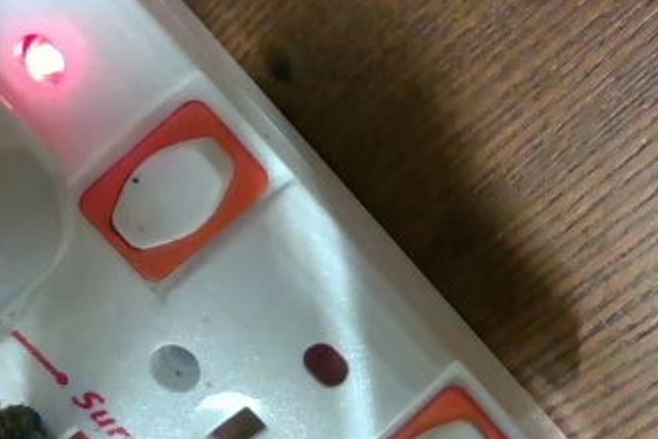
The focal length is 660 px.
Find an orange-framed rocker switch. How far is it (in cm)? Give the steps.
Position in the image: (174, 188)
Edge pixels: (113, 244), (237, 138)
Span in the image = √((237 − 113)² + (244 − 138)²) = 163 px
Real span ≈ 2.2 cm
Depth = focal length × real span ÷ span in the image = 660 × 2.2 ÷ 163 = 8.9 cm
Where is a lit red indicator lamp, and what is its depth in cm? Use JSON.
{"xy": [41, 55], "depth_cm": 8.3}
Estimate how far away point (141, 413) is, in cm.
9.4
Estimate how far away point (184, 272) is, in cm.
8.8
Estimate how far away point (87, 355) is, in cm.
9.2
